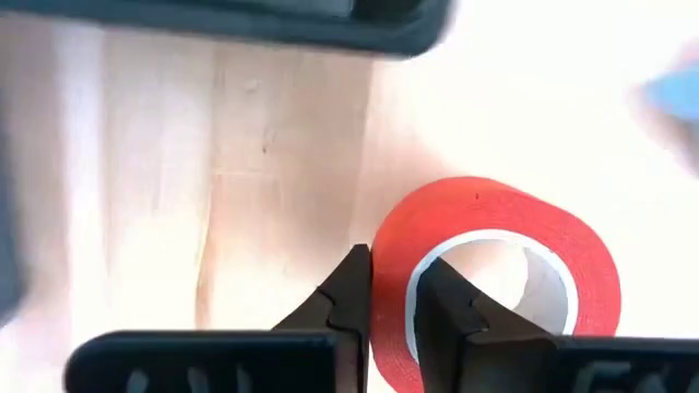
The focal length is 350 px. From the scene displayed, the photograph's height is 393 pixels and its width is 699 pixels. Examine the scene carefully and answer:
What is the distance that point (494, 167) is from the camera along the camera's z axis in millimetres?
123

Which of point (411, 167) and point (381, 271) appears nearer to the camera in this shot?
point (381, 271)

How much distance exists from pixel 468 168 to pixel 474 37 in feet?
0.139

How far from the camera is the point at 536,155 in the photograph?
122 millimetres

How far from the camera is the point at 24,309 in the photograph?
4.96 inches

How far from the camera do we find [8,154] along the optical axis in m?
0.112

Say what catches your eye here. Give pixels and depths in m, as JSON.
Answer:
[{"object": "red tape roll", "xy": [492, 262], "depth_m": 0.130}]

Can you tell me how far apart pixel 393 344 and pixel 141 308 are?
3.77 inches

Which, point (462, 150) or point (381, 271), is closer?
point (381, 271)

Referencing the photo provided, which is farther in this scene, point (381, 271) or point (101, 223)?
point (101, 223)

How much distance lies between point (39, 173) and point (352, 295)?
0.115 metres

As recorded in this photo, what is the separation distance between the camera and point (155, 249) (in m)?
0.124

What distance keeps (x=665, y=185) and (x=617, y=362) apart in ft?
0.424

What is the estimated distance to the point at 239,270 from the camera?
12.7cm

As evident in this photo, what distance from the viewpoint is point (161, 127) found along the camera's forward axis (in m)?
0.114

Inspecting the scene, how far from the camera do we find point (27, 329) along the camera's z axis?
12.8 centimetres

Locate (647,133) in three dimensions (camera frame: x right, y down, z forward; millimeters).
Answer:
(103, -23, 123)

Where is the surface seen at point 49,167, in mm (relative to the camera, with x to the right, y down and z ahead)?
(-100, -11, 115)
